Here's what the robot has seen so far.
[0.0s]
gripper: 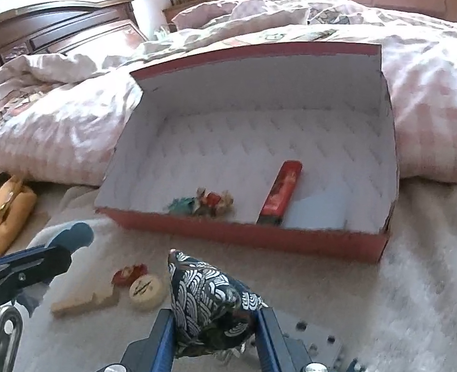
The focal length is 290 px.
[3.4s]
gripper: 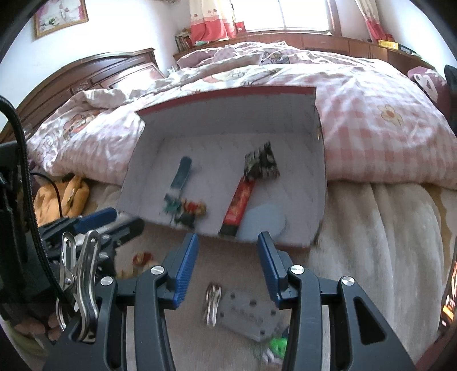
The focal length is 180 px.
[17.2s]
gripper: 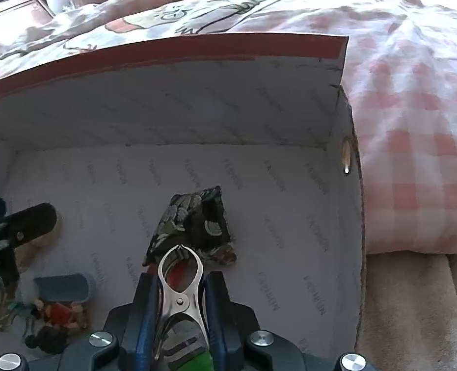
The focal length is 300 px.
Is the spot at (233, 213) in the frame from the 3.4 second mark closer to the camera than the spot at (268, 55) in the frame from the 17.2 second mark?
no
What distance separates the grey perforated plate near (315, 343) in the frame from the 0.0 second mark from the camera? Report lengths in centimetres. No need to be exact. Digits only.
16
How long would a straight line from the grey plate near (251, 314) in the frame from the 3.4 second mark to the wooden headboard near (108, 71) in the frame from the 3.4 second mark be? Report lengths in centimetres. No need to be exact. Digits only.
177
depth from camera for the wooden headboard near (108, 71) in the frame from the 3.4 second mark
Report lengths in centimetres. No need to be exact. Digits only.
97
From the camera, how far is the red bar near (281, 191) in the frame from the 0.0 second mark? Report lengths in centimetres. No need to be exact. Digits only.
24
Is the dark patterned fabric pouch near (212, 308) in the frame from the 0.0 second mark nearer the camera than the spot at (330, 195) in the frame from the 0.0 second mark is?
yes
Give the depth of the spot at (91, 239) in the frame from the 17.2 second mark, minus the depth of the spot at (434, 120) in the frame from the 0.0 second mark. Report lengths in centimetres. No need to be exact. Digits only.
-5
